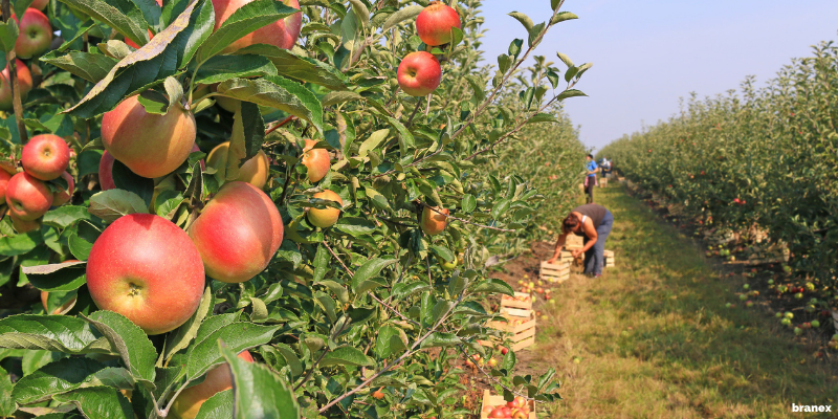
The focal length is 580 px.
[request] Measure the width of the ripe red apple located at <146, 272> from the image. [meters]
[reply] Approx. 0.080 meters.
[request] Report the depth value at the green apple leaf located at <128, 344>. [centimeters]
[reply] Approx. 37.6 centimeters.
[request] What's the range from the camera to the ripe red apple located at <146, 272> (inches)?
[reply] Approx. 14.9 inches.
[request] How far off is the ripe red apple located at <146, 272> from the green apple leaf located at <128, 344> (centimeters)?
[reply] Approx. 4.7 centimeters.
